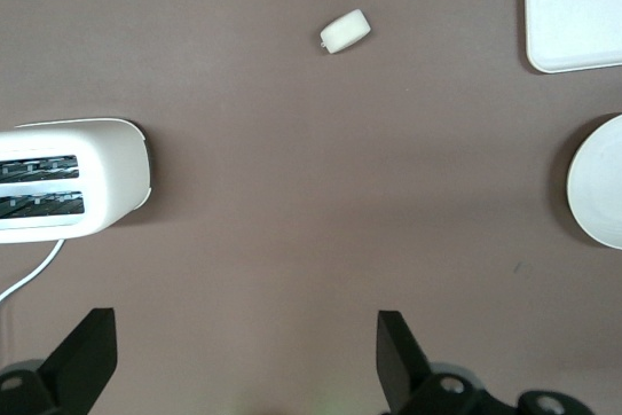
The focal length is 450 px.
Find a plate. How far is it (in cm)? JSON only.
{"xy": [603, 174], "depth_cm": 62.6}
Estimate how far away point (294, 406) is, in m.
0.71
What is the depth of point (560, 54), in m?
0.60
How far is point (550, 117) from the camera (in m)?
0.62
